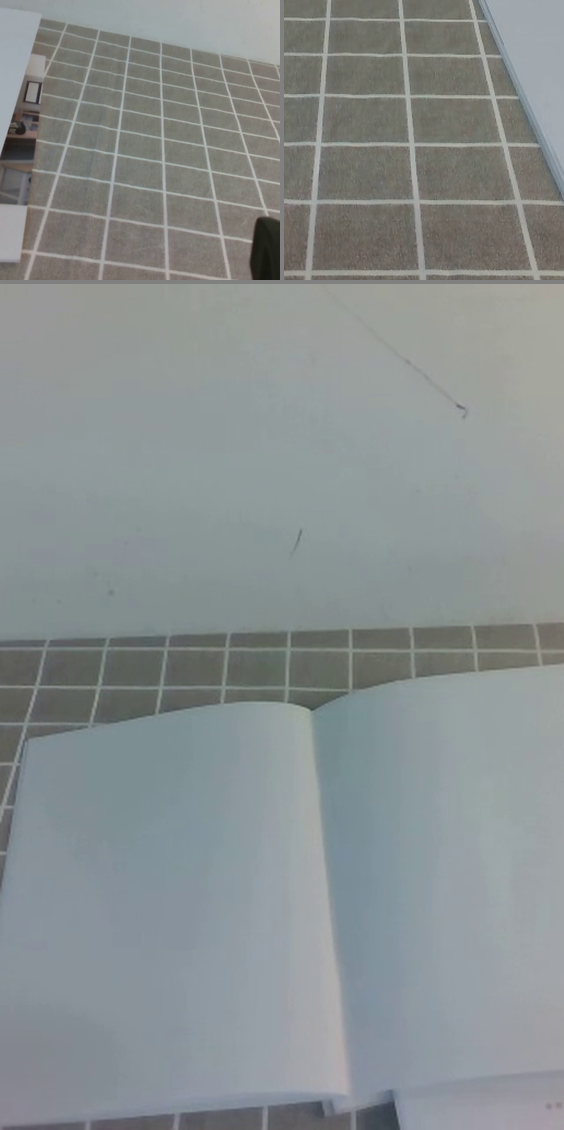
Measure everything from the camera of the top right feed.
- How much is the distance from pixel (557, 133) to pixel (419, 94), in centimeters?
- Roughly 8.0 cm.
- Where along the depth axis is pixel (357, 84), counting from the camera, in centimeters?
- I'd say 38.4 cm.
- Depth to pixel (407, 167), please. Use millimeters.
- Somewhere near 337 mm.
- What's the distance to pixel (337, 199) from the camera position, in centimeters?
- It's roughly 31.9 cm from the lens.
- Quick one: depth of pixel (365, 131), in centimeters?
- Estimated at 35.5 cm.
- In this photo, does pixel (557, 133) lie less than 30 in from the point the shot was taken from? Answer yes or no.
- yes
